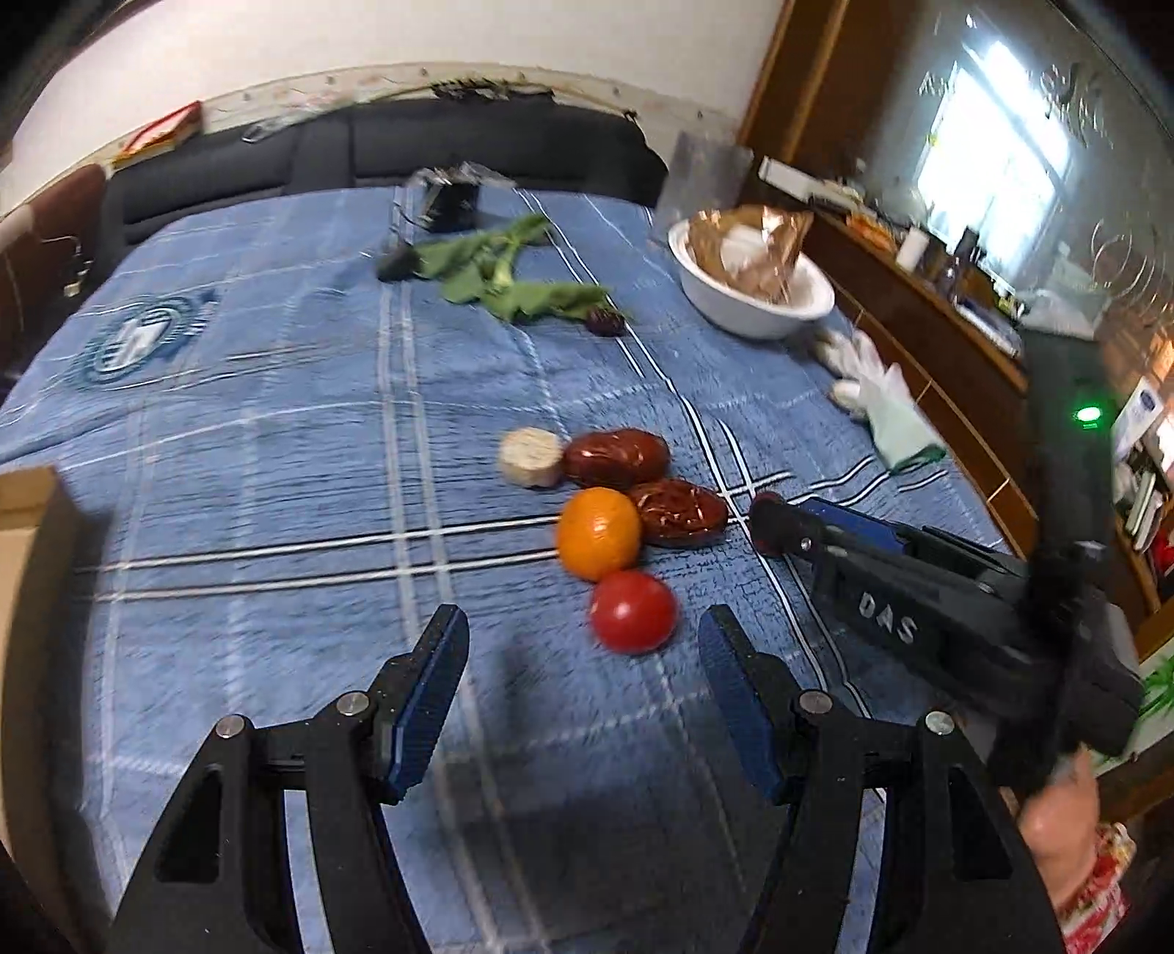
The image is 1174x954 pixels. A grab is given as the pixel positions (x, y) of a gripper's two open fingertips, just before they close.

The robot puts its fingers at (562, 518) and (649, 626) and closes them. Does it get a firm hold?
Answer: No

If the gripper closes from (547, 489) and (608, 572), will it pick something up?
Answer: No

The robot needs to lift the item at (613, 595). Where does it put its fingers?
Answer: [[547, 602], [662, 561]]

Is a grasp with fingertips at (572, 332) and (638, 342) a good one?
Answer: No

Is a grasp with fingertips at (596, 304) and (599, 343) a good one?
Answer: No

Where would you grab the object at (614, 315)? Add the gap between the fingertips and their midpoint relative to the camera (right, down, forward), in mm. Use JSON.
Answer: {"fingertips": [[574, 322], [628, 321]], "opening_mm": 42, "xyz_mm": [12, -118, 294]}

